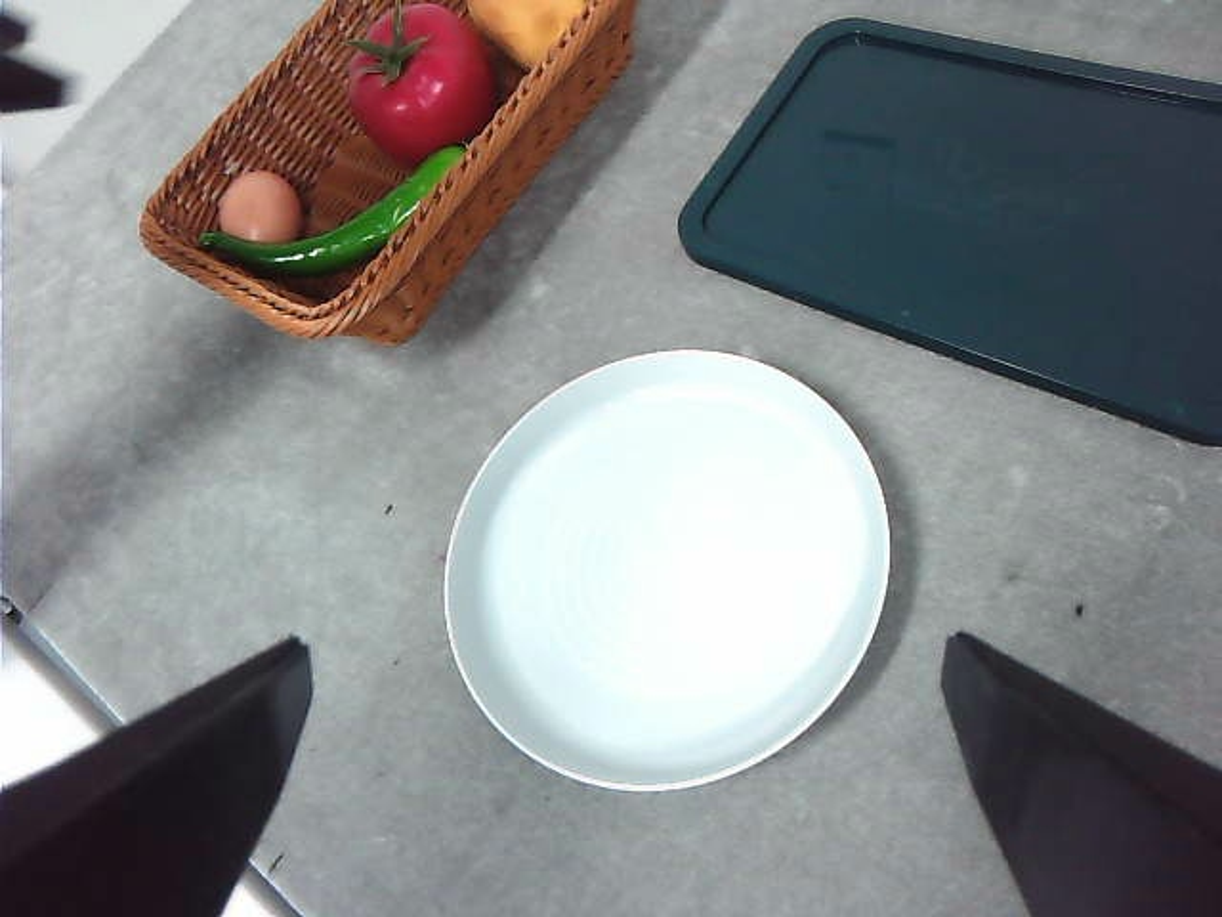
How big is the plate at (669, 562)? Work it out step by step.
True size ≈ 18.5 cm
Edge pixels: (445, 571), (886, 571)
Size in the image = 886 - 445 = 441 px
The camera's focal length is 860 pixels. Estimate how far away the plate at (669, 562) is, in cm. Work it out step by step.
Distance from the camera = focal length · true size / size in the image = 860 · 18.5 / 441 = 36.1 cm
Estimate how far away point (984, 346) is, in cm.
35.5
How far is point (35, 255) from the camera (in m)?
0.637
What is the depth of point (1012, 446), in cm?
33.8
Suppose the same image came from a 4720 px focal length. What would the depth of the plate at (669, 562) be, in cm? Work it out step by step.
Distance from the camera = focal length · true size / size in the image = 4720 · 18.5 / 441 = 198.0 cm
